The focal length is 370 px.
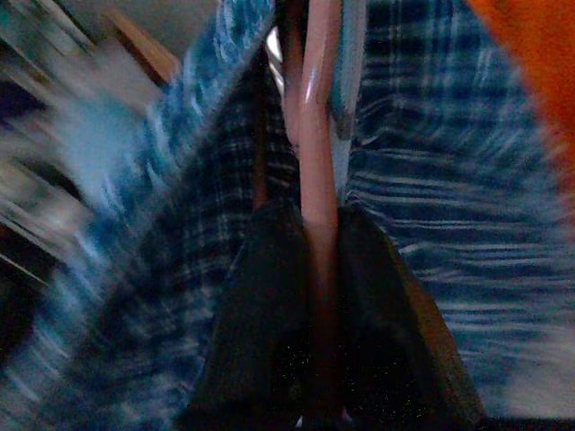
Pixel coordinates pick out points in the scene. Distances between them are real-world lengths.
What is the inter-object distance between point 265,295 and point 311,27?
0.065 metres

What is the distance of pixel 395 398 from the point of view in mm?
56

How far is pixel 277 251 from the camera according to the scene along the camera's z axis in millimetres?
67

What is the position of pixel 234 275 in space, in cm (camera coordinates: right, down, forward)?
(-1.0, 1.2, 6.7)

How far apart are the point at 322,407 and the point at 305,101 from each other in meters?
0.065

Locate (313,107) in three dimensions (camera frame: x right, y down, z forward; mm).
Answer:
(6, -25, 86)

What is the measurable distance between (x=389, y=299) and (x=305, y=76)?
0.056 meters

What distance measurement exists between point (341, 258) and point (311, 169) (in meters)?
0.022

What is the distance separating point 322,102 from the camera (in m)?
0.087

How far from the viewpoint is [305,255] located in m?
0.071

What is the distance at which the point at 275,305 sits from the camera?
0.193 ft

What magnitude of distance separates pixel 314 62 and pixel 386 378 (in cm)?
6.9

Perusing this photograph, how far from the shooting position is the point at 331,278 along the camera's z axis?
7.2 cm

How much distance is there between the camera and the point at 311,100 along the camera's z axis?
8.6 centimetres

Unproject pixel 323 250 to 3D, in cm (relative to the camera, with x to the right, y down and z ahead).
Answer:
(0.7, 0.8, 7.4)

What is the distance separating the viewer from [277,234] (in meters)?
0.071

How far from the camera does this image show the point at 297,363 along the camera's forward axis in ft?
0.200
